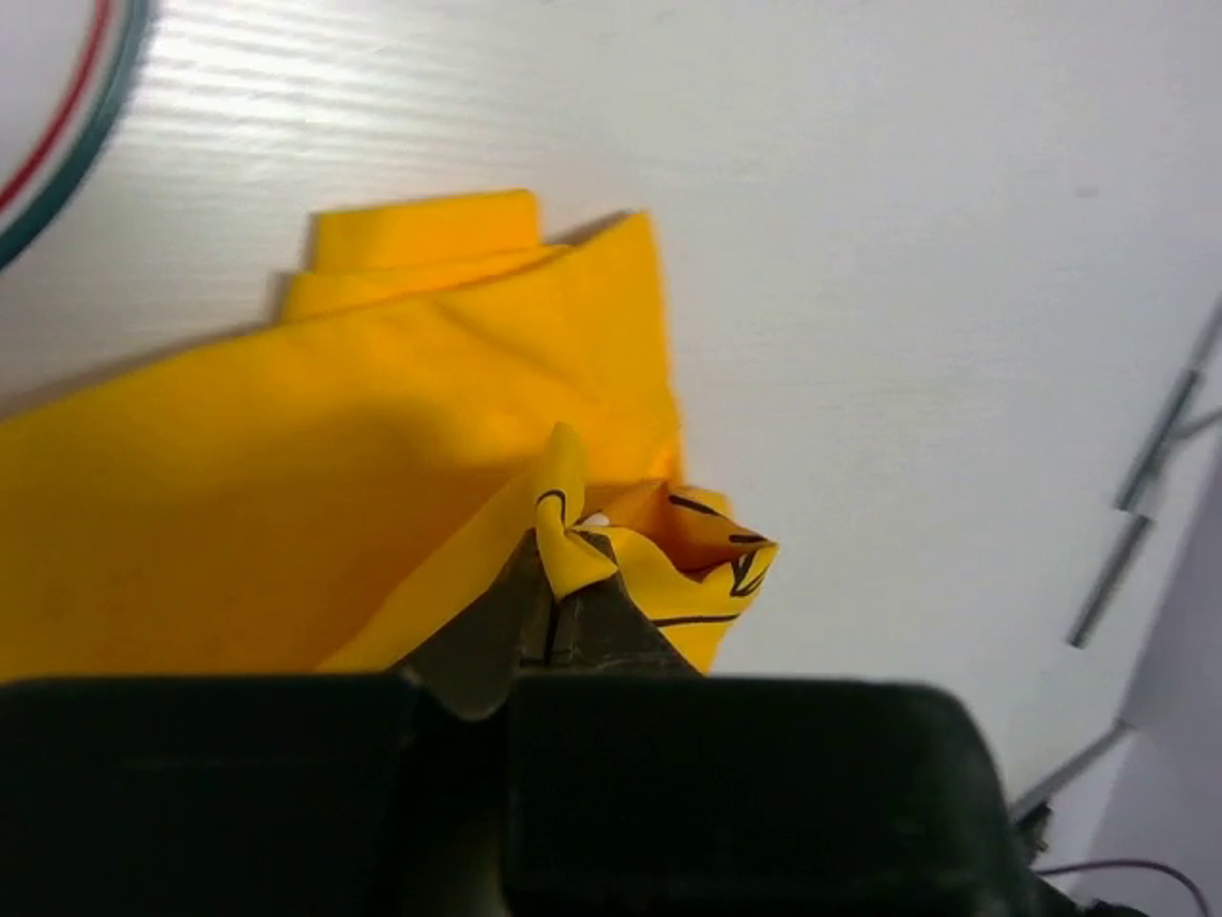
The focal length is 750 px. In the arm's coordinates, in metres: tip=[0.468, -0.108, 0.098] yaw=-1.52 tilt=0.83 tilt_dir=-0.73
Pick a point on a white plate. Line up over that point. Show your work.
White plate: at (46, 134)
Spot straight below the gripper: (423, 462)
Gap right in the image ≈ -0.068 m
Gap up in the image ≈ 0.079 m
Image right, in the arm's axes = (cos(yaw), sin(yaw)) = (cos(-1.52), sin(-1.52)) = (0.051, -0.999)
Image up, in the arm's axes = (-sin(yaw), cos(yaw)) = (0.999, 0.051)
Move = gap right × image right + gap up × image up = -0.068 × (0.051, -0.999) + 0.079 × (0.999, 0.051) = (0.075, 0.072) m
Goal = tip + move = (0.468, -0.108) + (0.075, 0.072) = (0.543, -0.036) m
Length of the move = √(0.075² + 0.072²) = 0.104 m
Lined up before moving (within 0.02 m)? 0.104 ≥ 0.02, so no
